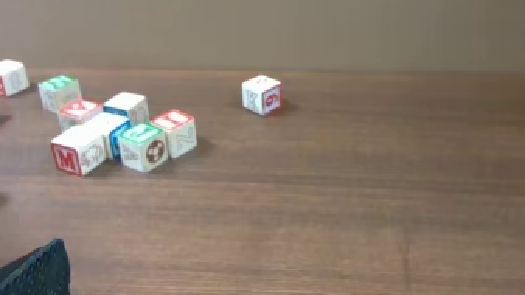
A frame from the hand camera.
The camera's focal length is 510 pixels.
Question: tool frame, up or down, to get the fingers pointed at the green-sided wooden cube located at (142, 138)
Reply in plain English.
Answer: In the gripper's frame, the vertical direction toward the green-sided wooden cube located at (142, 138) is down.

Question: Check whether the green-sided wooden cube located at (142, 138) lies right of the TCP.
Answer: no

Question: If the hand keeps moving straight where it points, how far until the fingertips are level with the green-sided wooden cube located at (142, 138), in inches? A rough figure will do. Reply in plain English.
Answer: The fingertips would draw level with the green-sided wooden cube located at (142, 138) after a forward move of 12in.

